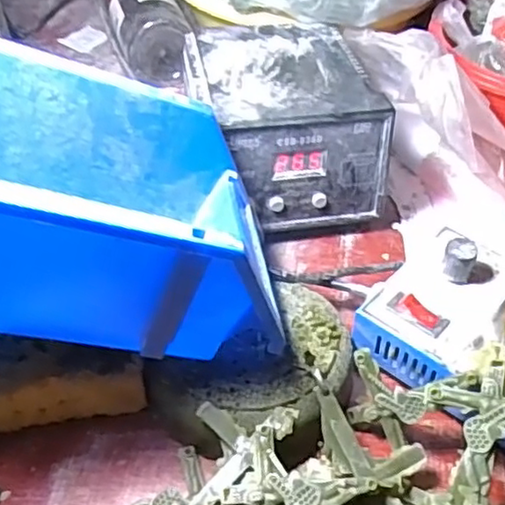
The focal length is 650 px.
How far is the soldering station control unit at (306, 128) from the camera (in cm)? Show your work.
Edges: (294, 26), (294, 232)
True size ≈ 13.7 cm
Size in the image = 232 − 26 = 206 px
Distance from the camera = focal length × true size ÷ size in the image = 650 × 13.7 ÷ 206 = 43.2 cm
